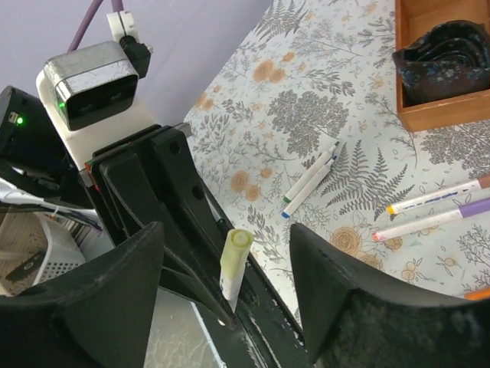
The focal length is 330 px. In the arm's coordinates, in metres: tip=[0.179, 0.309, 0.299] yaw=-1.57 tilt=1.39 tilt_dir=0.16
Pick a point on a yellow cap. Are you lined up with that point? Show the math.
Yellow cap: at (240, 239)
Going straight down, the gripper lands at: (409, 296)
Offset right in the image: about 0.001 m
Offset up in the image: about -0.004 m
Image right, in the arm's axes = (cos(yaw), sin(yaw)) = (cos(-1.57), sin(-1.57)) = (0.001, -1.000)
Image up, in the arm's axes = (-sin(yaw), cos(yaw)) = (1.000, 0.001)
Move = offset right * image right + offset up * image up = 0.001 * (0.001, -1.000) + (-0.004) * (1.000, 0.001) = (-0.004, -0.001) m
Target = tip + move = (0.179, 0.309) + (-0.004, -0.001) = (0.175, 0.308) m
Length of the move = sqrt((-0.004)^2 + (-0.001)^2) = 0.004 m
Lined up (within 0.02 m)? 0.004 < 0.02, so yes
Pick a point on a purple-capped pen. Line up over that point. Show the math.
Purple-capped pen: at (485, 205)
Going straight down, the gripper lands at: (409, 296)
Offset right in the image: about 0.089 m
Offset up in the image: about 0.079 m
Image right, in the arm's axes = (cos(yaw), sin(yaw)) = (cos(-1.57), sin(-1.57)) = (0.001, -1.000)
Image up, in the arm's axes = (-sin(yaw), cos(yaw)) = (1.000, 0.001)
Move = offset right * image right + offset up * image up = 0.089 * (0.001, -1.000) + 0.079 * (1.000, 0.001) = (0.079, -0.089) m
Target = tip + move = (0.179, 0.309) + (0.079, -0.089) = (0.258, 0.220) m
Length of the move = sqrt(0.079^2 + (-0.089)^2) = 0.119 m
Already lined up (within 0.02 m)? 0.119 >= 0.02, so no
